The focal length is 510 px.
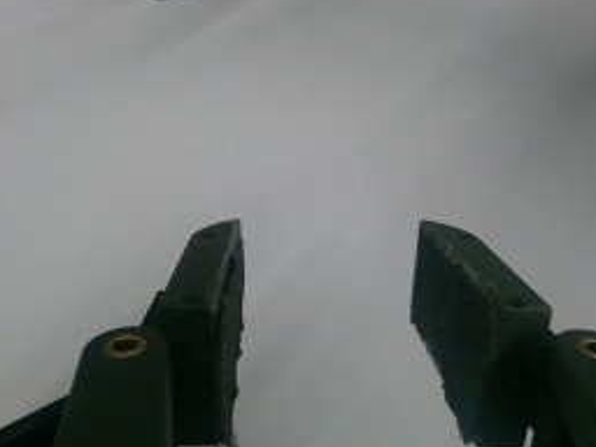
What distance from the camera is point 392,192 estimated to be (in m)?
0.248

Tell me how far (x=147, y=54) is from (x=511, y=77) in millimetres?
218

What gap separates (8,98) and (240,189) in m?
0.127

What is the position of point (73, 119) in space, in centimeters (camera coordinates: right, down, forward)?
(-11.0, -5.1, 24.6)

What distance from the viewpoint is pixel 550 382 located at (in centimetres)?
6.7

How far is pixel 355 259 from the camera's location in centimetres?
22.3

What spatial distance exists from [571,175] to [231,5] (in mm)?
223

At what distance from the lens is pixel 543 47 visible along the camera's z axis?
0.339 meters

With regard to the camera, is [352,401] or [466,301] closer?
[466,301]

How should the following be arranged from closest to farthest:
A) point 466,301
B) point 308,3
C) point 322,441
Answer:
point 466,301 → point 322,441 → point 308,3

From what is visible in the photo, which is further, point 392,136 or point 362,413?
point 392,136

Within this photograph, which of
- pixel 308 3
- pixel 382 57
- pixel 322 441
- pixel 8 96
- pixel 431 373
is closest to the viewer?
pixel 322 441

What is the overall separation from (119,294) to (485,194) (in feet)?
0.591

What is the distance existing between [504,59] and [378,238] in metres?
0.173

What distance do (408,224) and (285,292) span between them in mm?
70

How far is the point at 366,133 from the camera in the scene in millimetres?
269

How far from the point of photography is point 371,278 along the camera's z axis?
219mm

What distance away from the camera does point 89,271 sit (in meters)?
0.202

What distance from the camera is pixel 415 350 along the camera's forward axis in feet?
0.666

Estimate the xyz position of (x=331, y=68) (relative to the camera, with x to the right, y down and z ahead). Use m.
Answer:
(0.019, -0.090, 0.295)

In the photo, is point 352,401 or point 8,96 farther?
point 8,96

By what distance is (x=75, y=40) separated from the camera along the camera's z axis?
0.914 ft

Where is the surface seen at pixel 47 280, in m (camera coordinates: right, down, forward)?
(-0.099, 0.023, 0.197)
